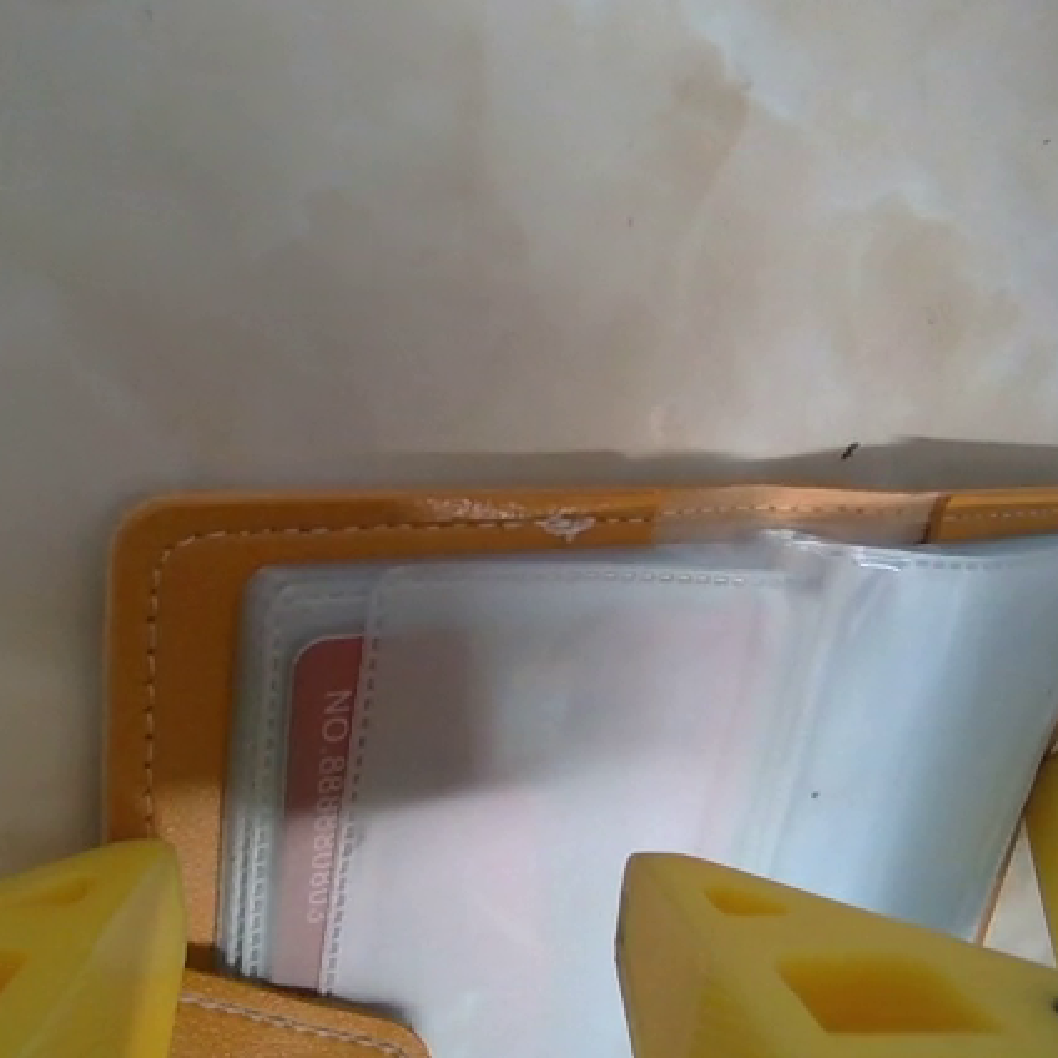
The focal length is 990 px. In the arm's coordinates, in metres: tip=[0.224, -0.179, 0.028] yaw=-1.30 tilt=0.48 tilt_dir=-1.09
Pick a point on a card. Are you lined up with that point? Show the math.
Card: at (325, 782)
Spot straight below the gripper: (362, 840)
Error right in the image ≈ -0.004 m
Error up in the image ≈ 0.008 m
Image right, in the arm's axes = (cos(yaw), sin(yaw)) = (cos(-1.30), sin(-1.30)) = (0.267, -0.964)
Image up, in the arm's axes = (-sin(yaw), cos(yaw)) = (0.964, 0.267)
Move = error right × image right + error up × image up = -0.004 × (0.267, -0.964) + 0.008 × (0.964, 0.267) = (0.007, 0.006) m
Goal = tip + move = (0.224, -0.179) + (0.007, 0.006) = (0.231, -0.173) m
Length of the move = √(0.007² + 0.006²) = 0.009 m
Lined up (within 0.02 m)? 0.009 < 0.02, so yes
